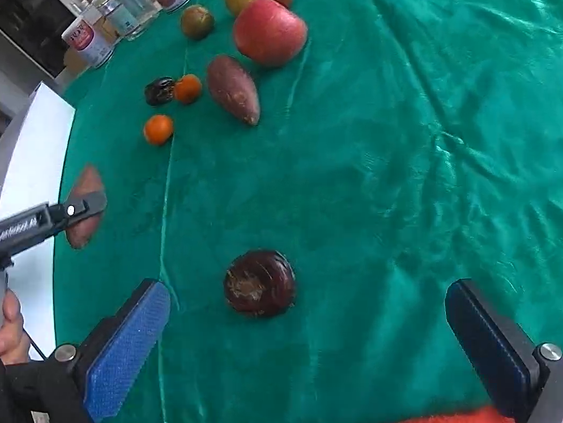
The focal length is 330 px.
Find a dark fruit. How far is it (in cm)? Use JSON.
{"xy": [261, 278], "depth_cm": 18.0}
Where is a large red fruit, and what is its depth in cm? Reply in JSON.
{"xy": [269, 32], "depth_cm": 25.9}
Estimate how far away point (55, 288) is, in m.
0.31
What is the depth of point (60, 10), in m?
2.18
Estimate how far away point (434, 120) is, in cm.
20.9
